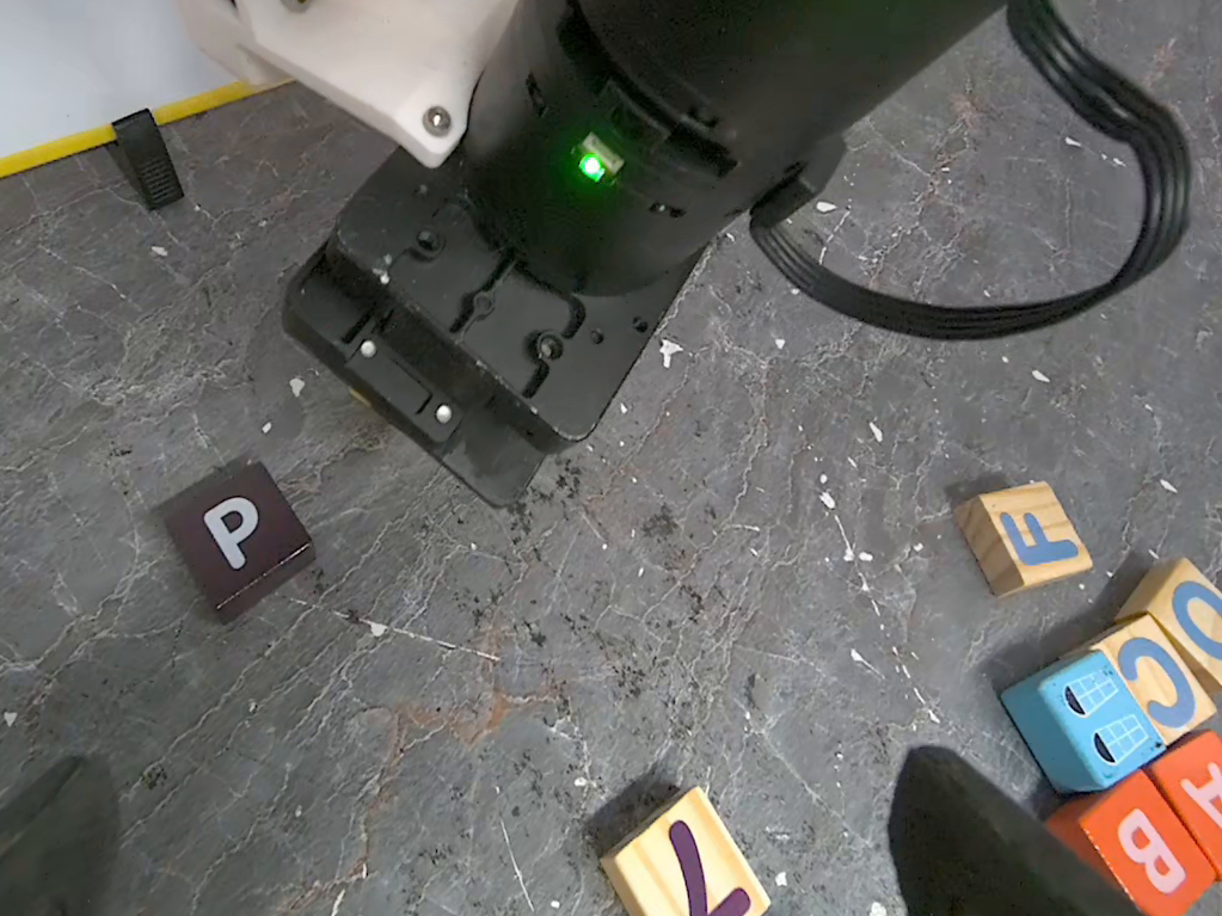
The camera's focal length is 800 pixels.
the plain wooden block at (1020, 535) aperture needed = 34 millimeters.
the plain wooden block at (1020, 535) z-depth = 265 millimeters.
